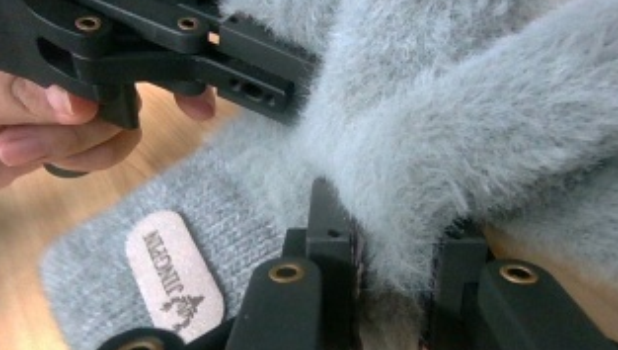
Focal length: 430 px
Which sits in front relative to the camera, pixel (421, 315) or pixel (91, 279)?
pixel (421, 315)
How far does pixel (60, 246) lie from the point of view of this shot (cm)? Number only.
24.0
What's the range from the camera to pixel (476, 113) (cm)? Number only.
6.9
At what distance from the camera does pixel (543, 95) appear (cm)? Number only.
6.3
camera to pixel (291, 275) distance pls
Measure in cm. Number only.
7.2
